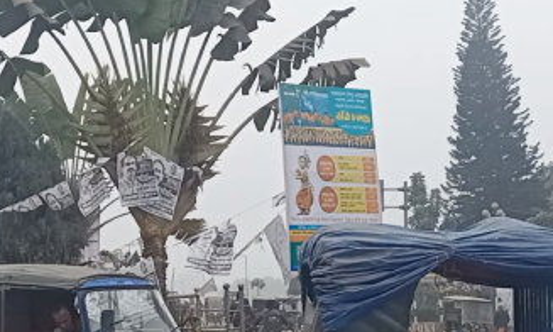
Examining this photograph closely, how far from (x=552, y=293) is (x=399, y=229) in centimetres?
146

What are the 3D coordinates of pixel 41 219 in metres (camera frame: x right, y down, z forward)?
(-4.14, 0.93, 20.06)

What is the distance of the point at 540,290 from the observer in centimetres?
955

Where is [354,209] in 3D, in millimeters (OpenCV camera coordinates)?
(940, 528, 14197)

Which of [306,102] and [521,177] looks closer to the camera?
[306,102]

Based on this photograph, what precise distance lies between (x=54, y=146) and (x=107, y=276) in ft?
33.4

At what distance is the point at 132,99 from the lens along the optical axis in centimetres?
1656

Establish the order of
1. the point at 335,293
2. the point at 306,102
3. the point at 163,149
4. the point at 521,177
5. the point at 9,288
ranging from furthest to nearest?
the point at 521,177, the point at 163,149, the point at 306,102, the point at 9,288, the point at 335,293

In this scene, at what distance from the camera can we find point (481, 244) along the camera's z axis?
8.32 m

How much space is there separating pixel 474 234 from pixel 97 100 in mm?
8158

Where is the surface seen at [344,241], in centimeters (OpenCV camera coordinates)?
(48, 54, 839)

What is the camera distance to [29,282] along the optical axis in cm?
1134

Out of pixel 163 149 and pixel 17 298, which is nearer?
pixel 17 298

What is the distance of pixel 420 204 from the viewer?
66498 mm

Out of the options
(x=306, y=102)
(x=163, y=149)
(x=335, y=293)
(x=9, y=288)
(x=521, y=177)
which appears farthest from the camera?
(x=521, y=177)

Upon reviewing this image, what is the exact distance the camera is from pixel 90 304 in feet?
36.3

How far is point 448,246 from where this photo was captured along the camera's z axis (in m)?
8.29

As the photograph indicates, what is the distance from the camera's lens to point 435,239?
8373 mm

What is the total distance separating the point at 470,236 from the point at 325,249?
1.05m

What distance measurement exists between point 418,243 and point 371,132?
6243mm

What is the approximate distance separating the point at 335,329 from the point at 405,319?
527 mm

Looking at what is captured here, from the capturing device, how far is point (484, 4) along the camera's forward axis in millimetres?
68039

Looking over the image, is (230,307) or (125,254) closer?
(230,307)
